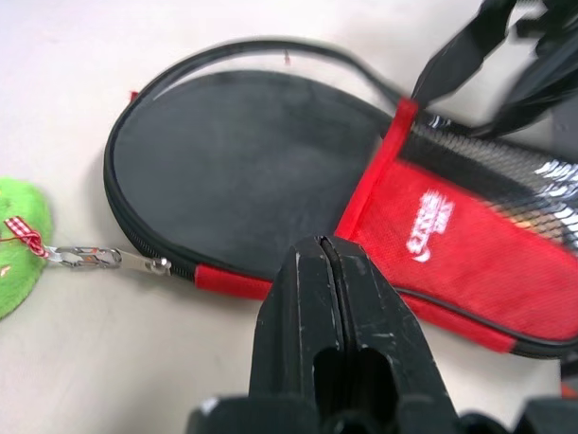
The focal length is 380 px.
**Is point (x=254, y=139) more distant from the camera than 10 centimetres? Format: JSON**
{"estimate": true}

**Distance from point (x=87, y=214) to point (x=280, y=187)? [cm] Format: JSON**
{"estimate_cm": 10.4}

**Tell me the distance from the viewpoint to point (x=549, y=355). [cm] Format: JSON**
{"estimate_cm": 16.8}

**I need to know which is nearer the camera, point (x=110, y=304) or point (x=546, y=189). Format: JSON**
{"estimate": "point (x=110, y=304)"}

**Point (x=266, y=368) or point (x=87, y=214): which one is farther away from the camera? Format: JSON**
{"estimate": "point (x=87, y=214)"}

